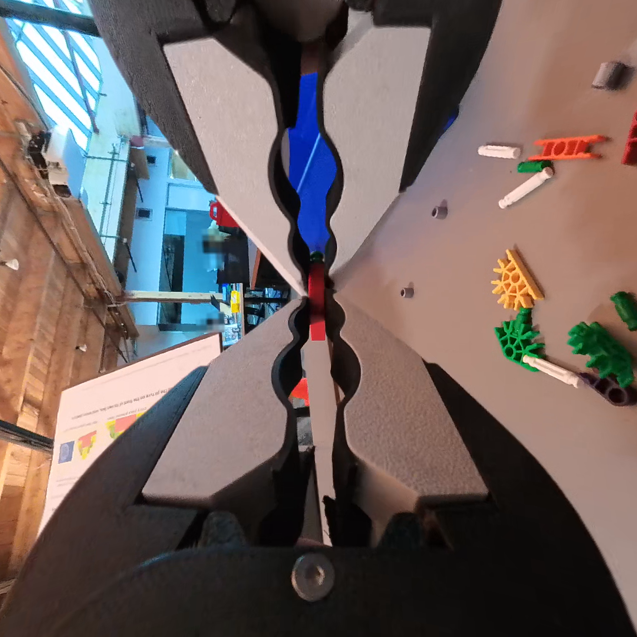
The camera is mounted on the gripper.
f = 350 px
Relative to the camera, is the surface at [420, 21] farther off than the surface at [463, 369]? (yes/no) no
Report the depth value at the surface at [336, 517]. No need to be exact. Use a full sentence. The distance from the camera to the surface at [336, 517] is 43 cm.
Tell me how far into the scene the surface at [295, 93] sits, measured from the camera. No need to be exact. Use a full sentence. The surface at [295, 93] sits 12 cm from the camera.
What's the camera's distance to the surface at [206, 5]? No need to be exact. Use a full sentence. Seen from the camera, the surface at [206, 5] lies at a depth of 9 cm.
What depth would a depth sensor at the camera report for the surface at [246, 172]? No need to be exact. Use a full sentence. Looking through the camera, the surface at [246, 172] is about 11 cm away.
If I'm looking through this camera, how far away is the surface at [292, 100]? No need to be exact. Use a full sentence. The distance from the camera to the surface at [292, 100] is 11 cm.
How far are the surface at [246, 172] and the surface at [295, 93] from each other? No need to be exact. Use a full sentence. The actual distance between the surface at [246, 172] and the surface at [295, 93] is close to 3 cm.
